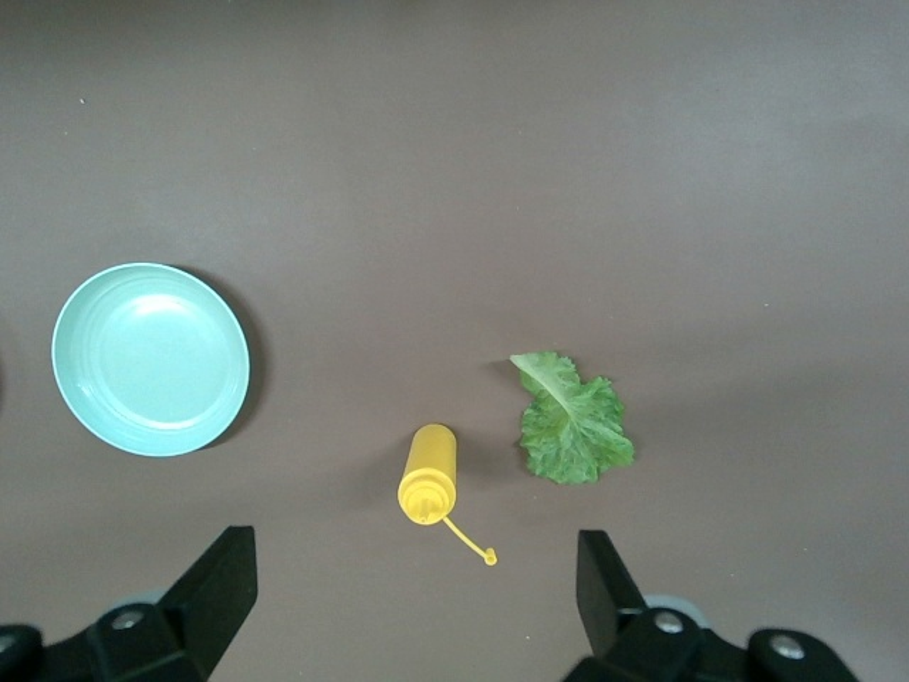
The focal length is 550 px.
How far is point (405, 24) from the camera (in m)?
0.525
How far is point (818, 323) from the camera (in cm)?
57.0
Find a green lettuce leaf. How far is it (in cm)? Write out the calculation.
Position in the image: (573, 439)
Opposite edges: (522, 422), (622, 410)
Size in the image = √((622 - 522)² + (422 - 410)²) = 101 px
Physical size ≈ 10.6 cm
Depth = focal length × physical size / size in the image = 550 × 10.6 / 101 = 57.7 cm
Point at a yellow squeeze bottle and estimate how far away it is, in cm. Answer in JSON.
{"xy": [428, 490], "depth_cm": 44.0}
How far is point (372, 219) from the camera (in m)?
0.553
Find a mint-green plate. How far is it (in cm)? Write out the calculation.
Position in the image: (149, 351)
Opposite edges: (53, 359), (247, 359)
Size in the image = 247 - 53 = 194 px
Physical size ≈ 19.6 cm
Depth = focal length × physical size / size in the image = 550 × 19.6 / 194 = 55.6 cm
